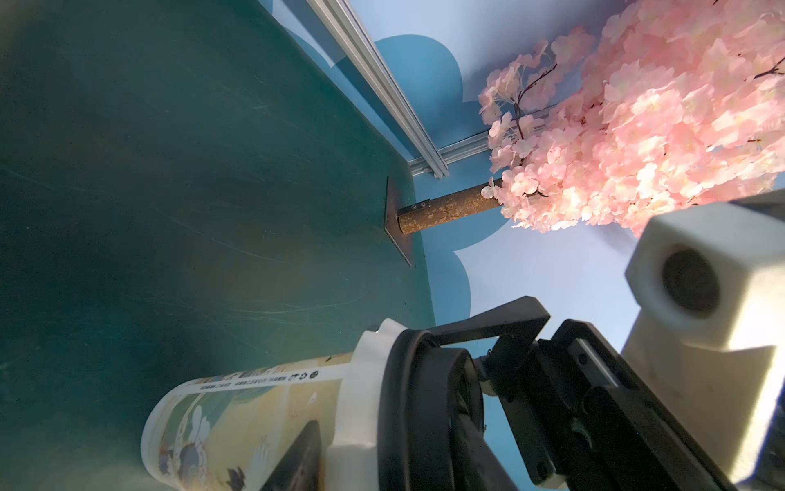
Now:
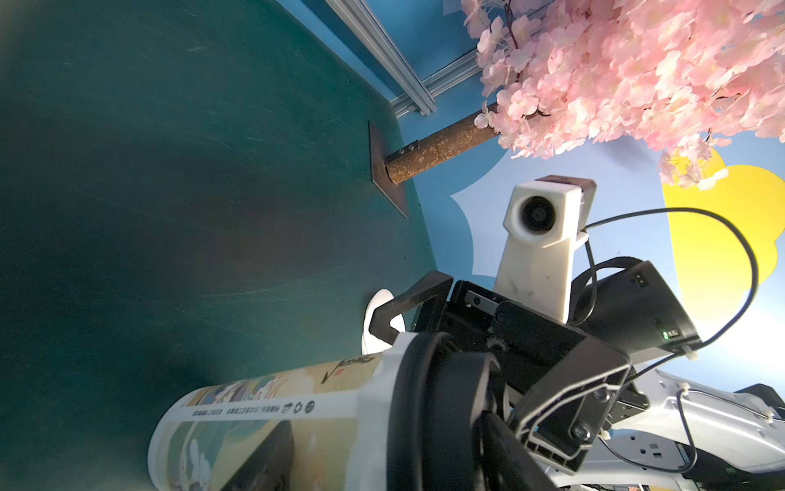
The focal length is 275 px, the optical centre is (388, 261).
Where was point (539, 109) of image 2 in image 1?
[538, 190]
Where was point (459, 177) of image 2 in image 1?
[464, 236]
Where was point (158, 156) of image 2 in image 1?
[216, 186]
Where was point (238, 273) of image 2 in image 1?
[259, 293]
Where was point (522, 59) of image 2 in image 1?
[526, 148]
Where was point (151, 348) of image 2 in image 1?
[178, 347]
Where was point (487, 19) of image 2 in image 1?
[499, 111]
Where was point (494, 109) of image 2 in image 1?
[499, 184]
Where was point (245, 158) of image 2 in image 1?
[282, 196]
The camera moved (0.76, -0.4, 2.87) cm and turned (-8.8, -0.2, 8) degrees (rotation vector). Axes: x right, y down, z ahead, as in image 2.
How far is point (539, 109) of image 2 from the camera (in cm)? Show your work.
In image 1: (538, 190)
Lens distortion: small, but non-square pixels can throw off triangulation
Depth: about 40.7 cm
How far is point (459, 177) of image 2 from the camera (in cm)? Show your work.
In image 1: (464, 236)
Lens distortion: small
Corrected for the turn = (464, 236) rotated by (8.8, 0.2, -8) degrees = (460, 182)
Parallax in y = 182 - 177 = 5 px, too small to triangulate
Depth: about 68.2 cm
